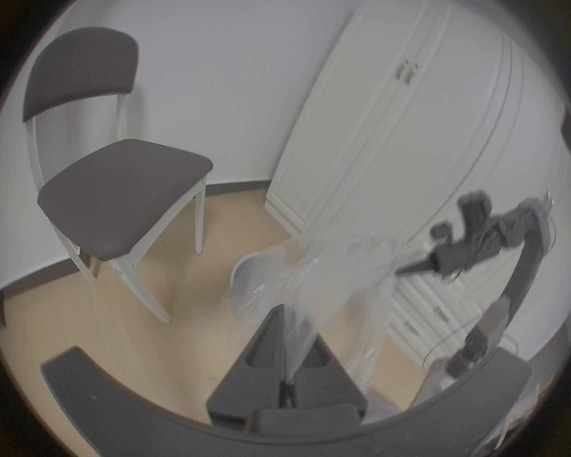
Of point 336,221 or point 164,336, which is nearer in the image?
point 164,336

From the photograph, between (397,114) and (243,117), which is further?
(243,117)

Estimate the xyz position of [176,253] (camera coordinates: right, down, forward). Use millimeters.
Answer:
(-489, 106, 596)

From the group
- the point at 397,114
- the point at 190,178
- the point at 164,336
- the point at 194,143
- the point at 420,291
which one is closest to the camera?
the point at 190,178

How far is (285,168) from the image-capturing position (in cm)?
87.8

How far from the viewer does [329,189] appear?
72.6 cm

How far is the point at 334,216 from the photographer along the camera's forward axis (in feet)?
2.456

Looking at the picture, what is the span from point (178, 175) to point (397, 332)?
3.727 ft

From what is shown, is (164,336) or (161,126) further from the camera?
(161,126)

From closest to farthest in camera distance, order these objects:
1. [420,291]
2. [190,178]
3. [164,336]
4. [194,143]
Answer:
[190,178] < [164,336] < [420,291] < [194,143]

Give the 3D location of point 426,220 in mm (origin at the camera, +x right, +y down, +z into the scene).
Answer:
(553, -36, 465)

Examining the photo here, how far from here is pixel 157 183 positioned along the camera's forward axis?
0.245 metres

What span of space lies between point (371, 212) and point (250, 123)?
2.648 ft

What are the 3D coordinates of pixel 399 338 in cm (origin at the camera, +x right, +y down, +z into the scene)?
(63.3, 60.2, 60.9)

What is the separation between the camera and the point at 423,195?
45.6 cm

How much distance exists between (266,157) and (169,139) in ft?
2.142

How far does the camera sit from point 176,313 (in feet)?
1.431

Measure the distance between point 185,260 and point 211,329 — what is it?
12.32 inches

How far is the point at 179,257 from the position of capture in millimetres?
592

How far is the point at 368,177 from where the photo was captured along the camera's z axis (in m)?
0.588

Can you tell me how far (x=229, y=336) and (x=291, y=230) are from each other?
0.679 meters

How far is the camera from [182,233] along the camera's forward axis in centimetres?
68.0

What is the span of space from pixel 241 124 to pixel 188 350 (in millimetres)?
1060
